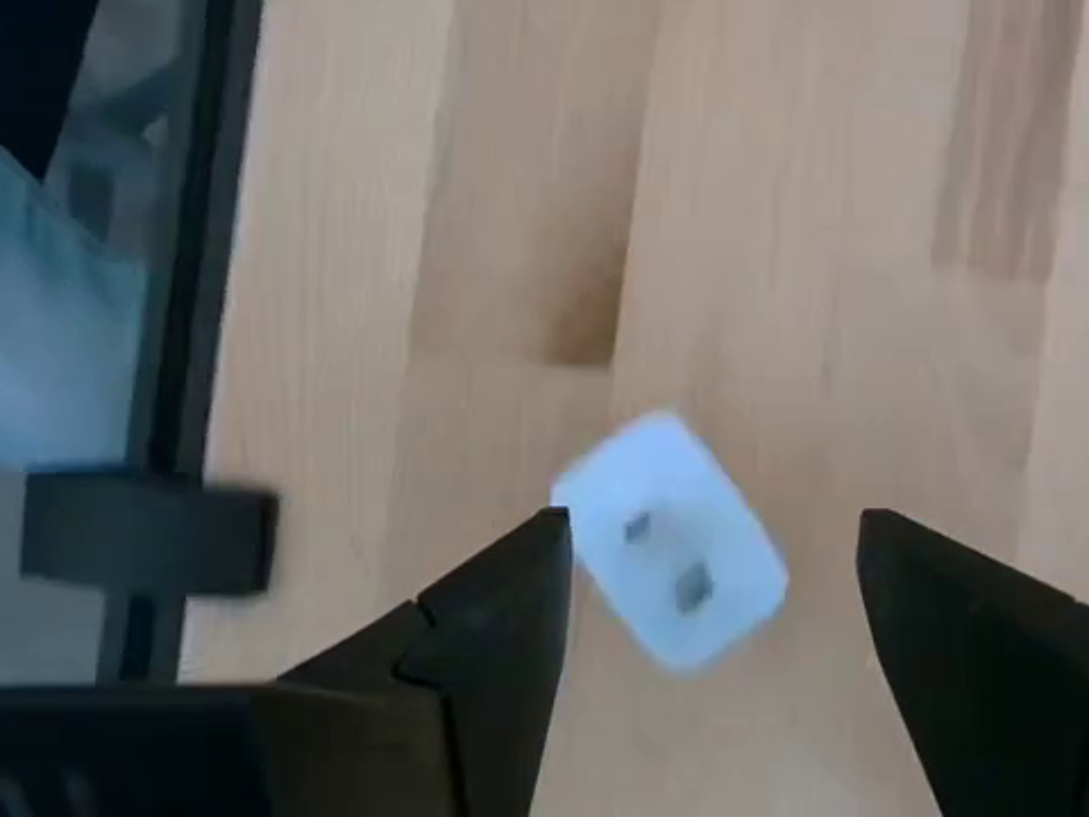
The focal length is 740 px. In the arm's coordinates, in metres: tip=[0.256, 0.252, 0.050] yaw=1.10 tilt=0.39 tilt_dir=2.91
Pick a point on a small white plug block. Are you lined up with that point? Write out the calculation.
Small white plug block: at (670, 548)
Spot straight below the gripper: (709, 500)
Offset right in the image ≈ -0.008 m
Offset up in the image ≈ -0.010 m
Image right, in the arm's axes = (cos(yaw), sin(yaw)) = (cos(1.10), sin(1.10)) = (0.454, 0.891)
Image up, in the arm's axes = (-sin(yaw), cos(yaw)) = (-0.891, 0.454)
Move = offset right × image right + offset up × image up = -0.008 × (0.454, 0.891) + (-0.010) × (-0.891, 0.454) = (0.005, -0.012) m
New position = tip + move = (0.256, 0.252) + (0.005, -0.012) = (0.261, 0.240) m
Length of the move = √(0.005² + (-0.012)²) = 0.013 m
Lined up (within 0.02 m)? 0.013 < 0.02, so yes
